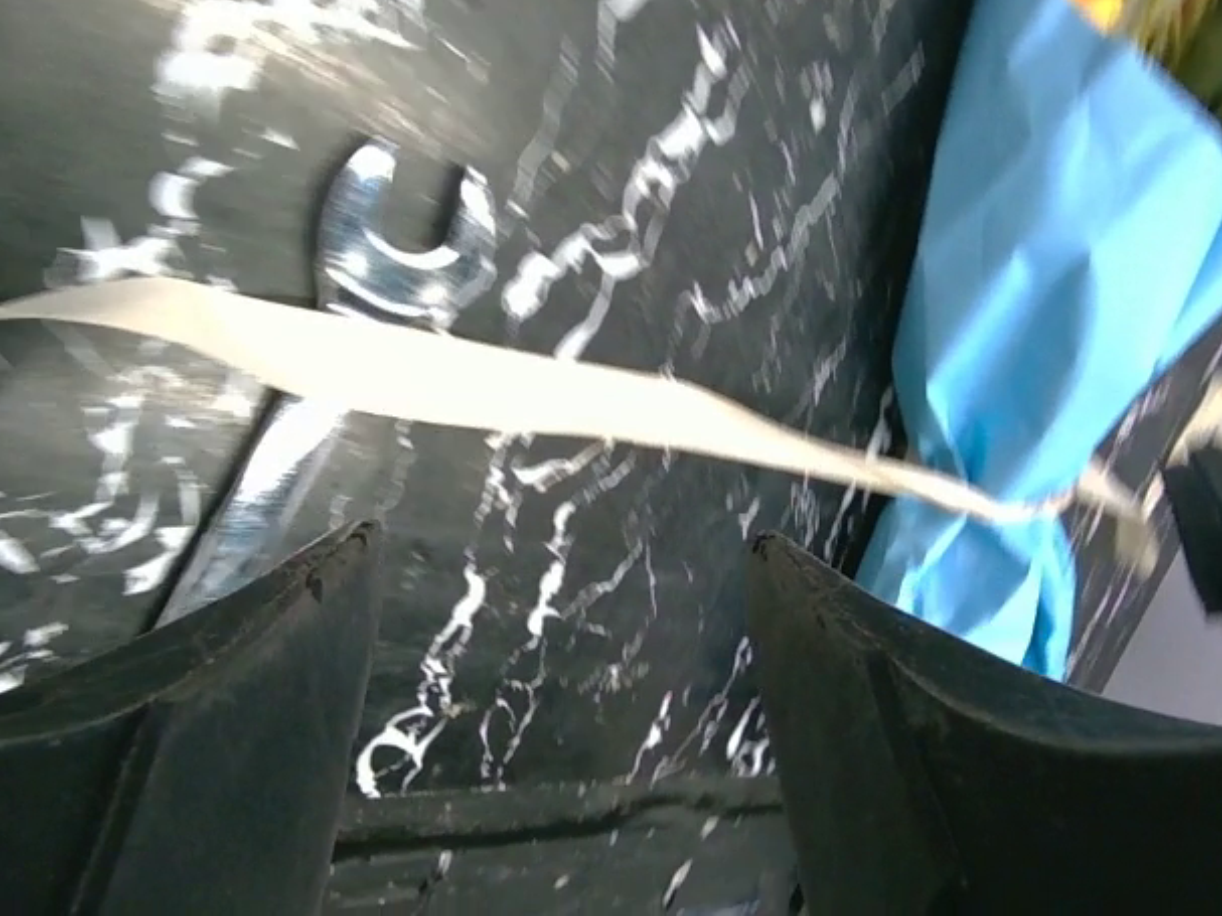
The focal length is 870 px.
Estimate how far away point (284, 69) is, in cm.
20.4
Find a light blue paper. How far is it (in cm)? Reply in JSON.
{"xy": [1100, 236], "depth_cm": 29.7}
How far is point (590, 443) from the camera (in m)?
0.30
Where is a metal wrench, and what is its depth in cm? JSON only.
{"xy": [395, 286], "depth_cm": 24.0}
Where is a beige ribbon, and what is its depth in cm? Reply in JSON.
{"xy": [389, 371], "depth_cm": 24.8}
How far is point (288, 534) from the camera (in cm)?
24.9
